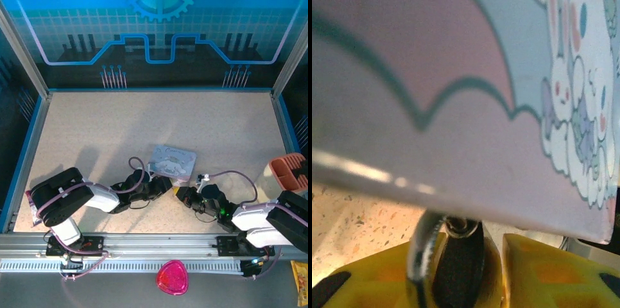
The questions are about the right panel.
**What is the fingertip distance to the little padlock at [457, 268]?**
2.1 centimetres

